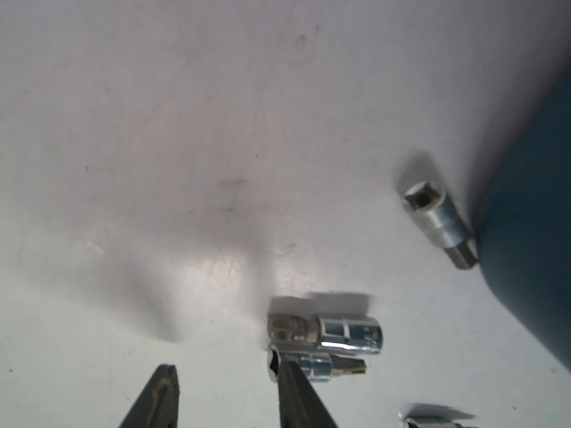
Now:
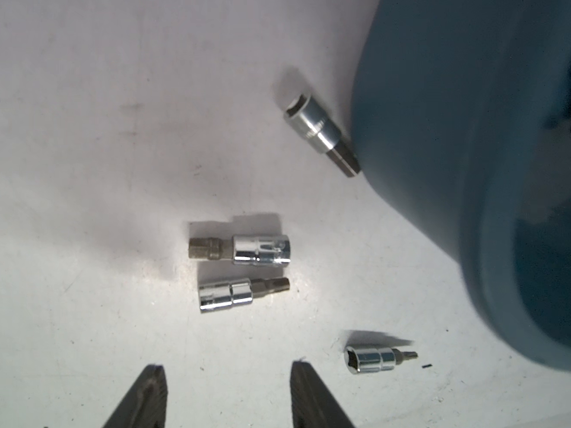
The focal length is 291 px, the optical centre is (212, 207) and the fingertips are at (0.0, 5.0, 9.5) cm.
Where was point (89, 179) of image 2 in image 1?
[172, 251]
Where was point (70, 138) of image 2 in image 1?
[159, 210]
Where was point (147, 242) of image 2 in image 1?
[223, 314]
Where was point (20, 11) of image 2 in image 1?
[126, 77]
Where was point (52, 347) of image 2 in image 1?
[107, 401]
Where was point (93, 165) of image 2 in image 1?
[179, 238]
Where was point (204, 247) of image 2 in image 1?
[289, 330]
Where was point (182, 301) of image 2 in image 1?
[247, 369]
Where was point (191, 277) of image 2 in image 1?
[263, 347]
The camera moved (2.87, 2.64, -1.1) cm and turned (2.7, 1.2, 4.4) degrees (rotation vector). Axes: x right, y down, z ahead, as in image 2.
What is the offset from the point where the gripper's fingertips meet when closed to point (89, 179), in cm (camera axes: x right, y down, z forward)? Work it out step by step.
Same point in image 1: (172, 251)
Lens distortion: small
Without the rotation = (172, 251) rotated by (-2.7, -1.2, -4.4) degrees = (169, 269)
Disparity in y = 269 - 179 = 90 px
Pixels from centre = 269 - 207 = 62 px
Depth = (focal length * move down - pixels from centre * move ahead) / disparity = (291 * 2.64 - 62 * (-1.1)) / 90 = (768.24 - (-68.2)) / 90 = 836.44 / 90 = 9.3 cm
Right of the camera = (x - centre x) * depth / focal length = (89 - 212) * 9.3 / 291 = -3.9 cm
Down from the camera = (y - centre y) * depth / focal length = (179 - 207) * 9.3 / 291 = -0.9 cm
Offset = (right, down, depth) - fingertips = (-3.9, -0.9, 9.3) - (0.0, 5.0, 9.5) = (-3.9, -5.9, -0.2) cm
Would the fingertips close on that exact spot? no
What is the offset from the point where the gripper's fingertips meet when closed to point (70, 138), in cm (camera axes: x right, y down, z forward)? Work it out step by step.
Same point in image 1: (159, 210)
Lens distortion: small
Without the rotation = (159, 210) rotated by (-2.7, -1.2, -4.4) degrees = (153, 228)
Disparity in y = 228 - 138 = 90 px
Pixels from centre = 228 - 207 = 21 px
Depth = (focal length * move down - pixels from centre * move ahead) / disparity = (291 * 2.64 - 21 * (-1.1)) / 90 = (768.24 - (-23.1)) / 90 = 791.34 / 90 = 8.8 cm
Right of the camera = (x - centre x) * depth / focal length = (70 - 212) * 8.8 / 291 = -4.3 cm
Down from the camera = (y - centre y) * depth / focal length = (138 - 207) * 8.8 / 291 = -2.1 cm
Offset = (right, down, depth) - fingertips = (-4.3, -2.1, 8.8) - (0.0, 5.0, 9.5) = (-4.3, -7.1, -0.7) cm
Would the fingertips close on that exact spot? no
